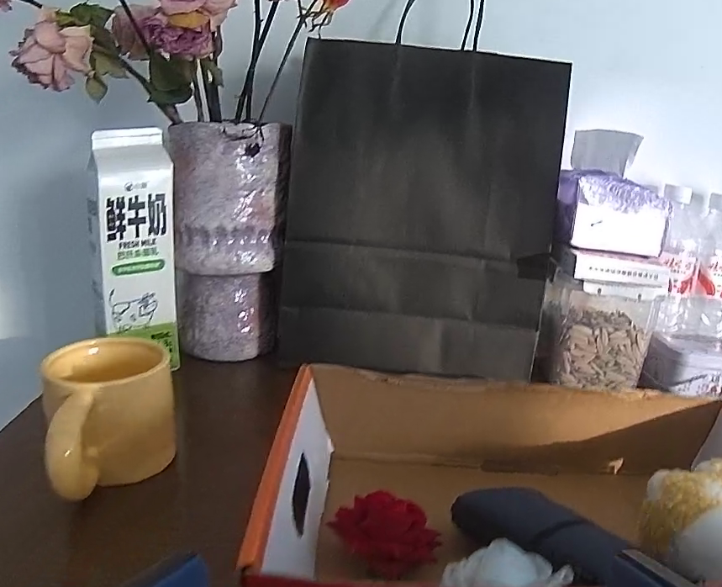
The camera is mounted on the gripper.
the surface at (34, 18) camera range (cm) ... 66.5
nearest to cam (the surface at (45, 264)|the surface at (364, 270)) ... surface at (364, 270)
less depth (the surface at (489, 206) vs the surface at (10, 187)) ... surface at (489, 206)
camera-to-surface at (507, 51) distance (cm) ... 64.9
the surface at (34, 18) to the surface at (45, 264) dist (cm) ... 32.2
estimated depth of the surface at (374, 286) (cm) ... 61.0
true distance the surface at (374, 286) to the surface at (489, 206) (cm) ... 13.4
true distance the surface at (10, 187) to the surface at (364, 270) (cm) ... 48.5
